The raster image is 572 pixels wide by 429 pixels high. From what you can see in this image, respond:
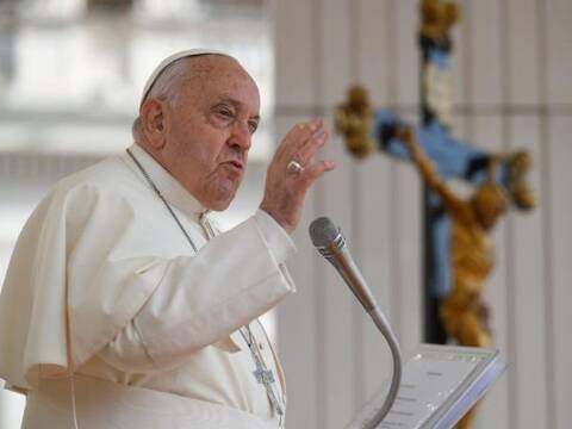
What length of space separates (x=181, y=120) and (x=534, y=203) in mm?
5438

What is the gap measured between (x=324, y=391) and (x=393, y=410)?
18.4 feet

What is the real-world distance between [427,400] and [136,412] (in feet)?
1.47

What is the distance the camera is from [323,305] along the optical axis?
10515mm

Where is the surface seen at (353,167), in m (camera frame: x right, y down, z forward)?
(0.23, -0.16, 10.55)

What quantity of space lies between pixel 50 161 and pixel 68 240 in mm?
10400

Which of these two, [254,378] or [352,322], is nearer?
[254,378]

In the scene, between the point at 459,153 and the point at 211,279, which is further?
the point at 459,153

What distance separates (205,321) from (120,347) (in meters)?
0.13

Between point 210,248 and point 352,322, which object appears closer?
point 210,248

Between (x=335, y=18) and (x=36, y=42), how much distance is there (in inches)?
198

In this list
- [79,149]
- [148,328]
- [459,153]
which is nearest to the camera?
[148,328]

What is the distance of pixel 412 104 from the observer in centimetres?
1054

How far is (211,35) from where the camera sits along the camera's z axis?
15323 mm

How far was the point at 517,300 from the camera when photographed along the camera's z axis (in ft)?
34.5

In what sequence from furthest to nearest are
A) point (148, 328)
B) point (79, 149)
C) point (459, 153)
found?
point (79, 149), point (459, 153), point (148, 328)

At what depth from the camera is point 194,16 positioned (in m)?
15.5

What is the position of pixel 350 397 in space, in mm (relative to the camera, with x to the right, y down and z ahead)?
(215, 605, 10397)

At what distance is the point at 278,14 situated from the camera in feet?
35.4

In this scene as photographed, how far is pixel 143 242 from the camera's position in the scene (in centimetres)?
470

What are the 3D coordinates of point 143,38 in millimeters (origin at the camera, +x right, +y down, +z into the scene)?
(-704, -869, 15559)

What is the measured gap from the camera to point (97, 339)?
4.33m

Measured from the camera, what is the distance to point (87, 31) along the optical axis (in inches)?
619
